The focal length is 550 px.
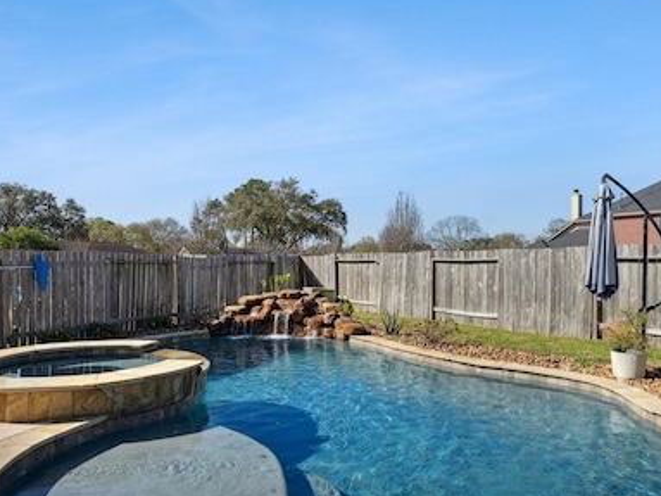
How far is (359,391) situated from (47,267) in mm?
6153

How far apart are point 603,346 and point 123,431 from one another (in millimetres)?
7539

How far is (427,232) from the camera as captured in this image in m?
29.9

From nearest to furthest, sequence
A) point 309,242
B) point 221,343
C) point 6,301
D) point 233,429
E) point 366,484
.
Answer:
point 366,484 < point 233,429 < point 6,301 < point 221,343 < point 309,242

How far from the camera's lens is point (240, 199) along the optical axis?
33358 millimetres

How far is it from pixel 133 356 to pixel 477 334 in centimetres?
639

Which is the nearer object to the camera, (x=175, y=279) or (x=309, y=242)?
(x=175, y=279)

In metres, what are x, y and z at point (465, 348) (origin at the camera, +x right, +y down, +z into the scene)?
(2.27, 1.69, 9.07)

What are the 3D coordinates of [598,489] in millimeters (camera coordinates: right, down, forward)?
(2016, 1824, 4002)

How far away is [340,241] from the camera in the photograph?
33364 millimetres

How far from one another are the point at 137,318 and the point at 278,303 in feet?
10.0

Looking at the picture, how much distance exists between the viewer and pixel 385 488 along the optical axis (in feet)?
13.8

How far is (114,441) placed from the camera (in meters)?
4.81

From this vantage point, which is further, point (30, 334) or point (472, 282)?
point (472, 282)

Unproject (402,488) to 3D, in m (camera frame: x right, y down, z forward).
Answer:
(0.57, 1.87, 4.19)

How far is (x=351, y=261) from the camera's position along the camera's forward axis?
50.0ft

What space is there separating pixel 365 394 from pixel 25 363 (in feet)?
13.4

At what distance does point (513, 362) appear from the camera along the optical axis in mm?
7889

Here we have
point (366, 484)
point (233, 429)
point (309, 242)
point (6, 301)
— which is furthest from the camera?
point (309, 242)

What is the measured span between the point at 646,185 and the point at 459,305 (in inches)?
867

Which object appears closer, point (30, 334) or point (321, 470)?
point (321, 470)

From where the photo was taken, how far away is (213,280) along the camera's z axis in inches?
543

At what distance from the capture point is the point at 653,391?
19.5 ft
